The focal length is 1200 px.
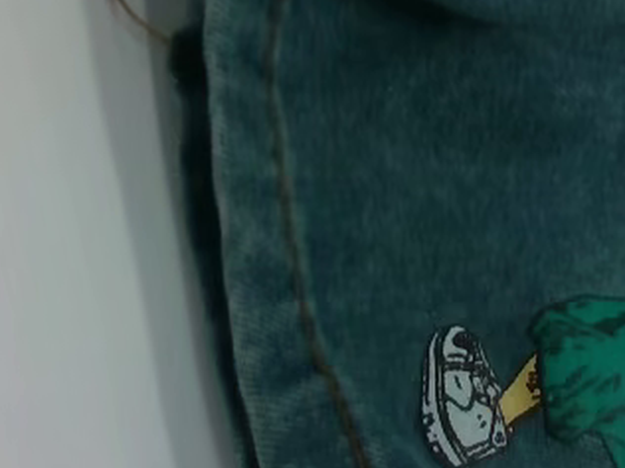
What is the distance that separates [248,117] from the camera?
191 millimetres

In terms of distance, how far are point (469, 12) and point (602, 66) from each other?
1.34 inches

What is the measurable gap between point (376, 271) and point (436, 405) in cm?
2.5

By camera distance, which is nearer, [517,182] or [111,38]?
[111,38]

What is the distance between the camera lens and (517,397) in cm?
21.2

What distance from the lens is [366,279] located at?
200 mm

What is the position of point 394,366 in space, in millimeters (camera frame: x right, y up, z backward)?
(14, -22, -200)

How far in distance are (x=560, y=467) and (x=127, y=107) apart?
0.099 meters

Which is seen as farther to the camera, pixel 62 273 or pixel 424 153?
pixel 424 153

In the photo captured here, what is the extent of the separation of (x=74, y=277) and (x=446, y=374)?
0.067 metres

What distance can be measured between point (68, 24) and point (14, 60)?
11 millimetres

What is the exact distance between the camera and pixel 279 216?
0.625ft

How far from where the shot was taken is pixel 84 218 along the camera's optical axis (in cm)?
17.7

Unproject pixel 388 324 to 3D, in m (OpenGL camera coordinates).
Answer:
(0.013, -0.015, -0.200)

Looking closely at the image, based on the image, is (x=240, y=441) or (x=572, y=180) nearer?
(x=240, y=441)

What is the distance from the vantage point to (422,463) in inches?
7.75

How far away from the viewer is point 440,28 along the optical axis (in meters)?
0.213

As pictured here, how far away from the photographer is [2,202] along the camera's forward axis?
171 mm

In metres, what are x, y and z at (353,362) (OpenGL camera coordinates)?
(0.007, -0.021, -0.195)

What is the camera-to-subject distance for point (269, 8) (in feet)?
0.631
